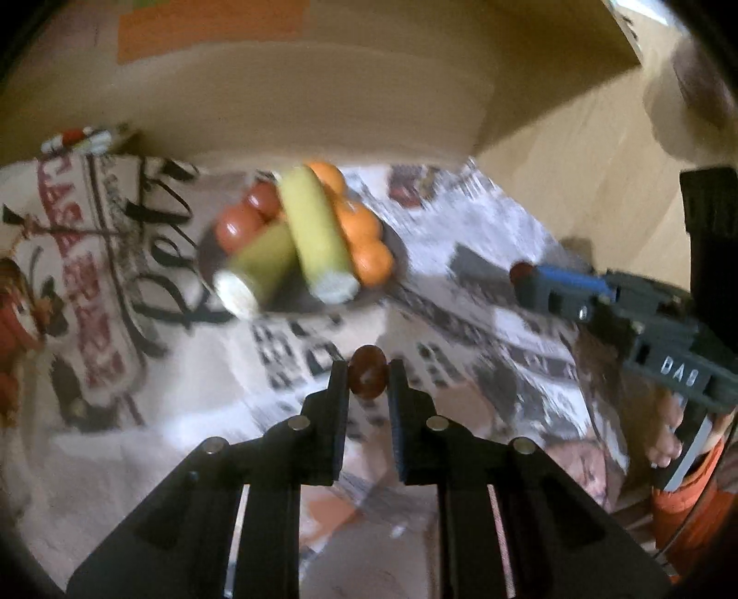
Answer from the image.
At what distance from the camera does pixel (278, 431) appear? In mm, please. Digits only.
74
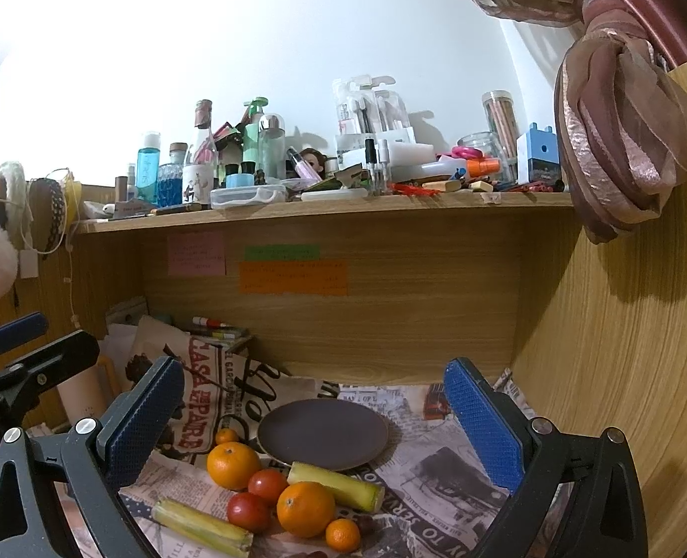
At what distance from the camera does pixel (315, 445) appear? In mm, please. Digits only.
404
